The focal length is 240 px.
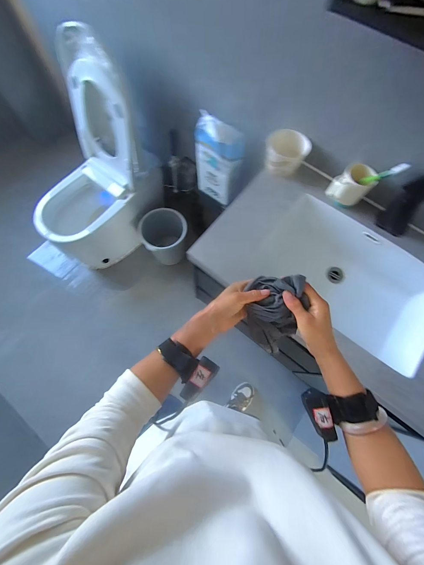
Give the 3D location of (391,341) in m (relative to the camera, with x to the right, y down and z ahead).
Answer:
(0.528, 0.172, 0.723)

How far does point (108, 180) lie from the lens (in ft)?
4.398

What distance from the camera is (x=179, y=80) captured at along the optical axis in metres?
1.194

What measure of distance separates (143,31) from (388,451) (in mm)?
1628

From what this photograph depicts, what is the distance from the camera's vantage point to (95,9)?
3.315 feet

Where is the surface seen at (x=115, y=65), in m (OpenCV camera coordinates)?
(-0.462, -1.036, 1.144)

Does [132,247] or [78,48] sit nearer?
[78,48]

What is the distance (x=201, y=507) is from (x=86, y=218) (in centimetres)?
143.7

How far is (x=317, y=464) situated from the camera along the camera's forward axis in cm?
117.8

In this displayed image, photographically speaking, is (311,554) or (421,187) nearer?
(311,554)

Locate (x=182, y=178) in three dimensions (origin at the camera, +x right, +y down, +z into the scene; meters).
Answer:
(-0.157, -0.564, 1.298)

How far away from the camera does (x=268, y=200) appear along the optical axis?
73.5cm

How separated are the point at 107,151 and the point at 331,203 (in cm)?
114.6

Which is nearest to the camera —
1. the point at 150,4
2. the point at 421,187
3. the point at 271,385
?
the point at 421,187

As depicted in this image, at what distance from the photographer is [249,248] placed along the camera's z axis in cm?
72.2

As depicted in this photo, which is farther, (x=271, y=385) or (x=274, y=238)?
(x=271, y=385)

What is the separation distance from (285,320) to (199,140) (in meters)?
0.771

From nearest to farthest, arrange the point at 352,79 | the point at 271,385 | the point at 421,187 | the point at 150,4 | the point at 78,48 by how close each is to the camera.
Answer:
the point at 421,187 → the point at 352,79 → the point at 78,48 → the point at 150,4 → the point at 271,385

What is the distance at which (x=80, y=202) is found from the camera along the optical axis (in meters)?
1.310

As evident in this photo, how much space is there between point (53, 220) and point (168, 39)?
1.009 metres

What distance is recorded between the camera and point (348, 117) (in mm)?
736

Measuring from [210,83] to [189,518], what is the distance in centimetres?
153.4

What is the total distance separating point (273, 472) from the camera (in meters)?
0.258
